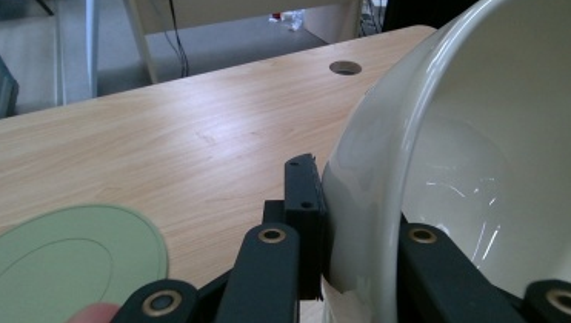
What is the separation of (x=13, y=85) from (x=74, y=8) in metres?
1.481

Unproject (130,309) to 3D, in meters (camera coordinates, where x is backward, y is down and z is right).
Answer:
(-0.058, 0.025, -0.027)

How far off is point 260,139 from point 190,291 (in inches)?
12.47

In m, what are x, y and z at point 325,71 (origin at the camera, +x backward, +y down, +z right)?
(-0.498, -0.134, 0.060)

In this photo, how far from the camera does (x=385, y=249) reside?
0.065 meters

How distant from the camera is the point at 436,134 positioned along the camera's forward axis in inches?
6.16

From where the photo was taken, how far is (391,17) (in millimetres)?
1482

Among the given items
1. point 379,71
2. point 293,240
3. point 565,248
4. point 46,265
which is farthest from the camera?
point 379,71

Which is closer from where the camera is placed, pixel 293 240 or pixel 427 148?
pixel 293 240

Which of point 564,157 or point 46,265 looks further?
point 46,265

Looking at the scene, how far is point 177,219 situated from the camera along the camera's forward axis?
292 millimetres

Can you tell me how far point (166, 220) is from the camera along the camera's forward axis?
0.291 m

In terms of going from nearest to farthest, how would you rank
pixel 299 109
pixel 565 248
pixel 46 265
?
pixel 565 248 → pixel 46 265 → pixel 299 109

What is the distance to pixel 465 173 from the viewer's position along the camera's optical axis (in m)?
0.161

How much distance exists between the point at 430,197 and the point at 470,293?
0.113 m

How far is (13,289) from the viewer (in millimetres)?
240

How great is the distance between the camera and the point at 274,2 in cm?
162.0

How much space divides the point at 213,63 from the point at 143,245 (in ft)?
5.877

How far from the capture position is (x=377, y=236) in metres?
0.067

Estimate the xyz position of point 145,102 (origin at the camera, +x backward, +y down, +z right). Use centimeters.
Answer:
(-43.6, -7.6, -18.0)

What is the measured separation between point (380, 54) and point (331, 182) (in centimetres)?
50.7

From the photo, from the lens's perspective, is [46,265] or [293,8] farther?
[293,8]

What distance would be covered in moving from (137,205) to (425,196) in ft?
0.815
